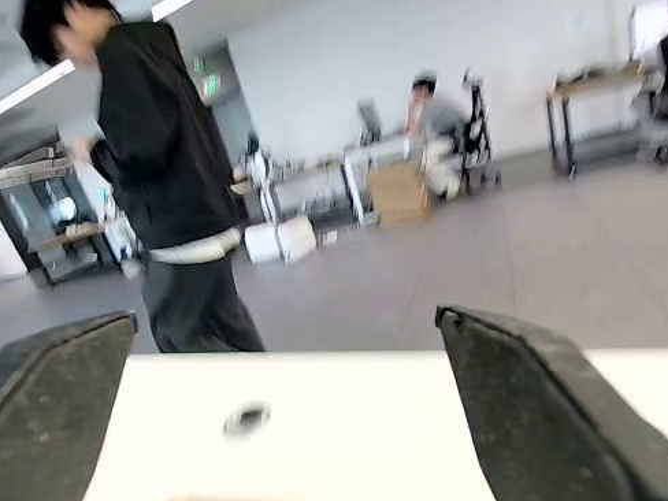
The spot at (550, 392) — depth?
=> 6.3 cm
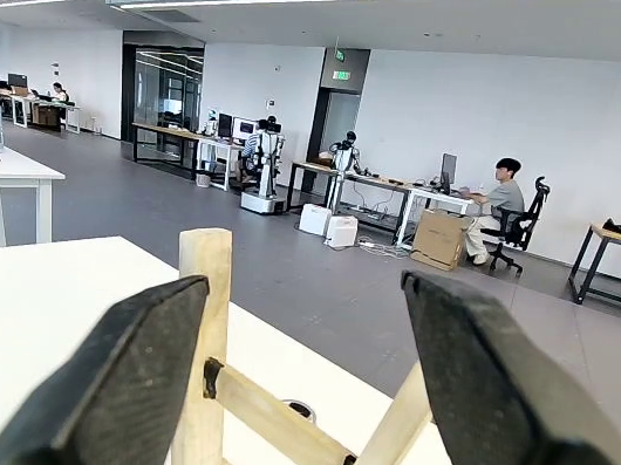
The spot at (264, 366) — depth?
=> 46.1 cm
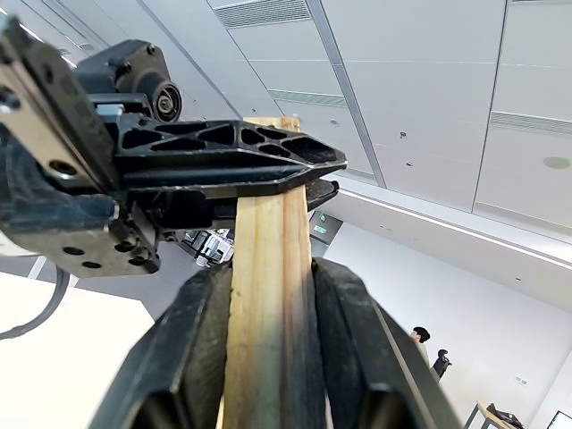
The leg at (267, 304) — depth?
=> 8.8 cm
